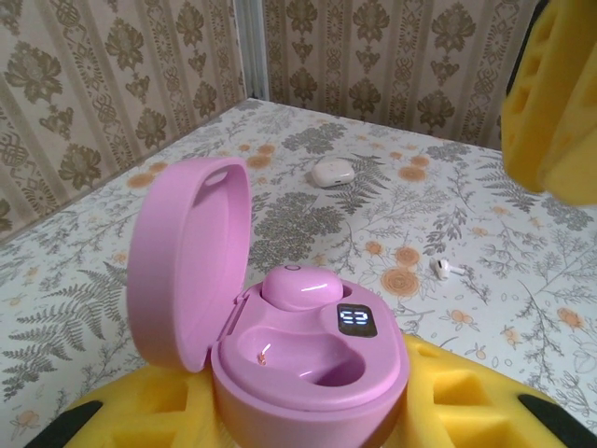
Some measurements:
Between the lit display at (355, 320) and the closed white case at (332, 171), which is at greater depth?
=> the closed white case
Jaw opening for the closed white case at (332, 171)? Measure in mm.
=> 62 millimetres
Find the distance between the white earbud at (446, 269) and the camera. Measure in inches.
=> 15 inches
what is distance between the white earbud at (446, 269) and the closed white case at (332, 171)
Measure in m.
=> 0.21 metres
